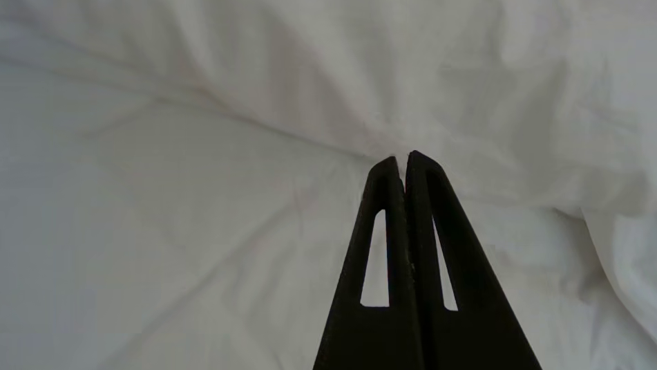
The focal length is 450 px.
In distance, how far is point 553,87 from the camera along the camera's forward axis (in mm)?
241

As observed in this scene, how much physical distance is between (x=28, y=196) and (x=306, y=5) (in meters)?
0.160

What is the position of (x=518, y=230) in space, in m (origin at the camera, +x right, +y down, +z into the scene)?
(0.159, 0.038, 0.365)

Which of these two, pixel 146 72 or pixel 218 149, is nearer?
pixel 146 72

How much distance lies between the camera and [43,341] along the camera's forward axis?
19.8 cm

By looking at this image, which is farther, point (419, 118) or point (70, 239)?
point (419, 118)

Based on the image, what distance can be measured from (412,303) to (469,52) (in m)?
0.187

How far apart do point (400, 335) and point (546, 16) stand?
8.71 inches

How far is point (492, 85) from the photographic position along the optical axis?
0.796ft

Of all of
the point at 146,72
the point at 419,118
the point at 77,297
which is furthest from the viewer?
the point at 419,118

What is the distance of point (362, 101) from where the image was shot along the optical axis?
249mm

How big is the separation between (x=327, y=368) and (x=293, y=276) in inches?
7.61

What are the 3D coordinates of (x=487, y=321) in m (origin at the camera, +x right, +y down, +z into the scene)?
(0.028, 0.024, 0.078)

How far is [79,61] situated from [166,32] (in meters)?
0.060

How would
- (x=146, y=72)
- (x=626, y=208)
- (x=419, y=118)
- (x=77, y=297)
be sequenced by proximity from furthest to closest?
1. (x=626, y=208)
2. (x=419, y=118)
3. (x=146, y=72)
4. (x=77, y=297)

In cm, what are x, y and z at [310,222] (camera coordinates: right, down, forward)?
(-1.1, 2.3, 28.4)

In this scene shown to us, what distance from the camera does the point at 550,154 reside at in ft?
0.851

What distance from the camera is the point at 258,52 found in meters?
0.227

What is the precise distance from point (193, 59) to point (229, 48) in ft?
0.059

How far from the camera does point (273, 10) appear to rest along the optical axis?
217 millimetres

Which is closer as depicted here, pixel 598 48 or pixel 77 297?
pixel 77 297

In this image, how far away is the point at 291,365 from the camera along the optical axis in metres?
0.238

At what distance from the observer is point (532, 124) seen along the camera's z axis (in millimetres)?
251
